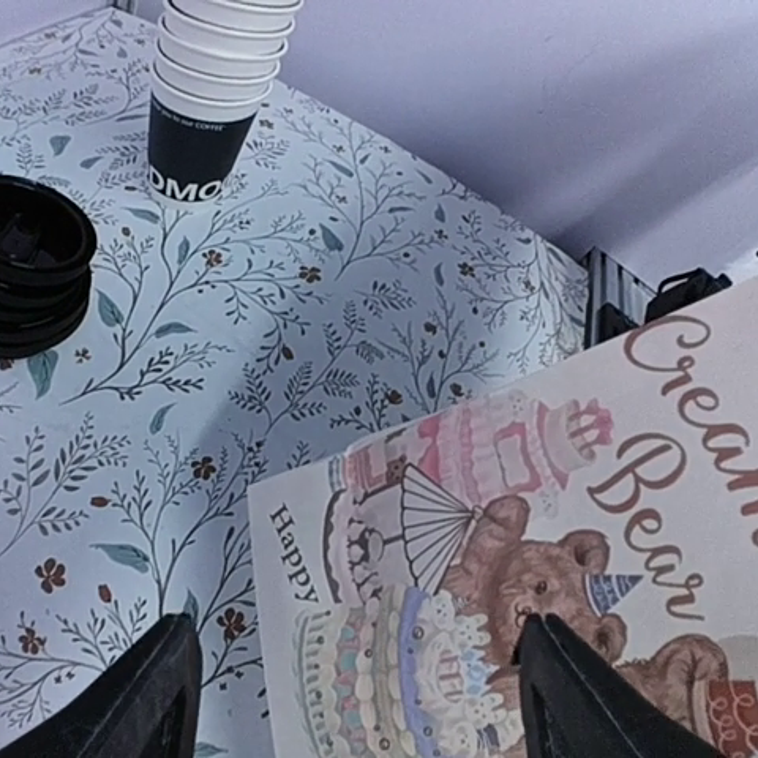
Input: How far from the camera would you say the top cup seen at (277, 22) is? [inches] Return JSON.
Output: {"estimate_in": 11.2}
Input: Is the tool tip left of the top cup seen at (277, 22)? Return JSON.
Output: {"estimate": false}
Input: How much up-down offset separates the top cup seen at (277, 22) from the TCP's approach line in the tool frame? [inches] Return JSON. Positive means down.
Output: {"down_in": -6.3}
